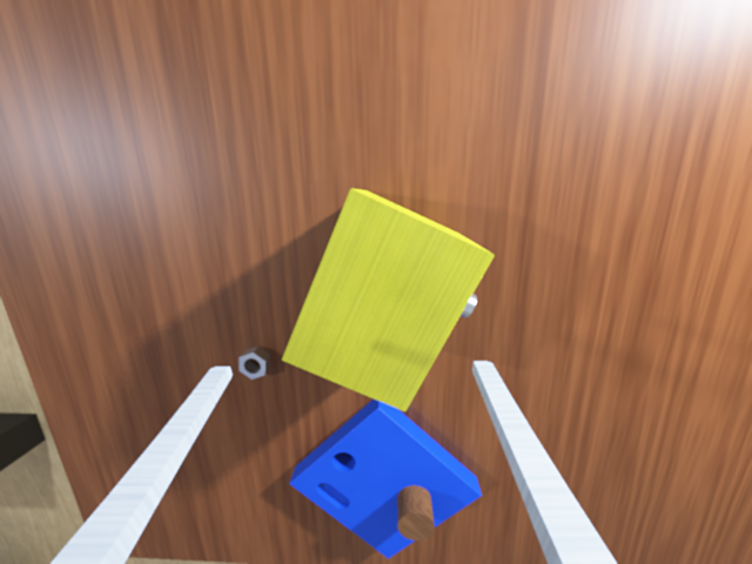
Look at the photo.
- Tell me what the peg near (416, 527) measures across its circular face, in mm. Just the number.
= 26
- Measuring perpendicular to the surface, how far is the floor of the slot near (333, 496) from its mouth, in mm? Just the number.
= 4
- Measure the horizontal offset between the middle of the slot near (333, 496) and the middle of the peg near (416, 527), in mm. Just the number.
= 63
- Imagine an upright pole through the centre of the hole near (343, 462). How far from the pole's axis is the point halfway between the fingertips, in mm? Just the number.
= 140
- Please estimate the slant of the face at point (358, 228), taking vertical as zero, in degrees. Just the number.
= 90
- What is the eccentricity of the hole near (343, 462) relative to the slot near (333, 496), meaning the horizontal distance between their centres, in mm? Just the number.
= 35
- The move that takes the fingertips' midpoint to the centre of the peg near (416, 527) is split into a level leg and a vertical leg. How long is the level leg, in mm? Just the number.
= 173
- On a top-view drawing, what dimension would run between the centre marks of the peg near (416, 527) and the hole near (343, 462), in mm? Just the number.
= 62
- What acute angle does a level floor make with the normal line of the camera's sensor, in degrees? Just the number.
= 74
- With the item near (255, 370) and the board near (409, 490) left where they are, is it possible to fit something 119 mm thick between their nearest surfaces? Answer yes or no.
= no
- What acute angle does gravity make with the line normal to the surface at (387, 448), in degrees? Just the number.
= 0
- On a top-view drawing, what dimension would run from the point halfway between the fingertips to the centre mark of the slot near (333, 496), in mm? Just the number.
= 175
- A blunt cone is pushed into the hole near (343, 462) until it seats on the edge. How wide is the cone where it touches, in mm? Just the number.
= 18
